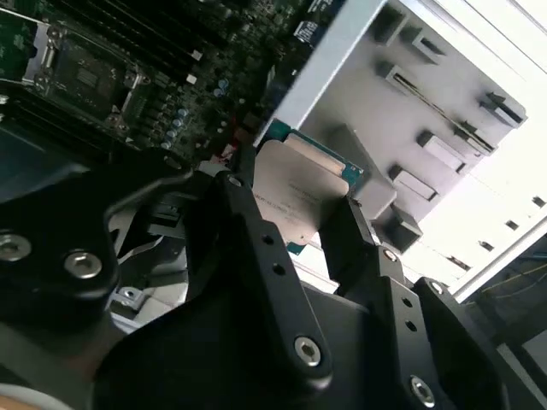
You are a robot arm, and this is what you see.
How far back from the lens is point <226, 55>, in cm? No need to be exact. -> Approx. 31 centimetres.
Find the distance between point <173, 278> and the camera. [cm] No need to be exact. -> Approx. 26 centimetres.
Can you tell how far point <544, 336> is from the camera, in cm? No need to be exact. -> Approx. 124 centimetres.
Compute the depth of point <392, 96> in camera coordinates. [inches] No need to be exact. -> Approx. 14 inches.
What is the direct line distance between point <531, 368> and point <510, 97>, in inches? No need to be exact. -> Approx. 52 inches.
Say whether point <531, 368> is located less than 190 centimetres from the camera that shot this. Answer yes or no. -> Yes.
